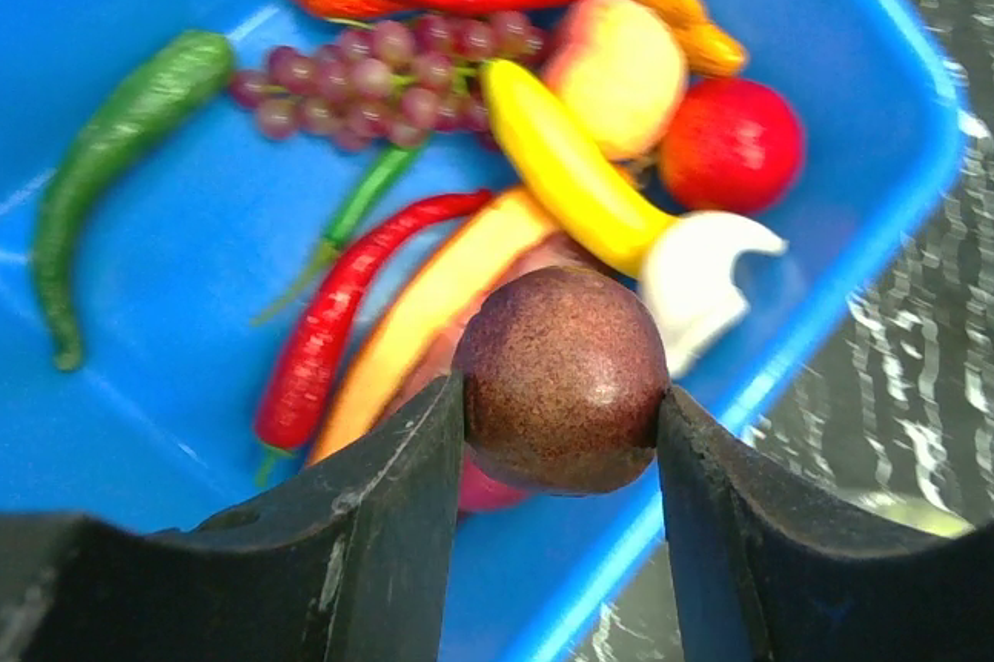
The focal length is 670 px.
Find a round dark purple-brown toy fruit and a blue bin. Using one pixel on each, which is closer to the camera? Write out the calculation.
Round dark purple-brown toy fruit: pixel (561, 372), depth ≈ 13.6 cm
Blue bin: pixel (129, 441), depth ≈ 28.7 cm
Compare the depths: 13.6 < 28.7
Closer to the camera: round dark purple-brown toy fruit
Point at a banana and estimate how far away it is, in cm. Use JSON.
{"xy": [567, 172], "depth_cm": 30.6}
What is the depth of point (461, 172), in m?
0.346
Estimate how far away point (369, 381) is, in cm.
30.4
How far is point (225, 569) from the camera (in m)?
0.046
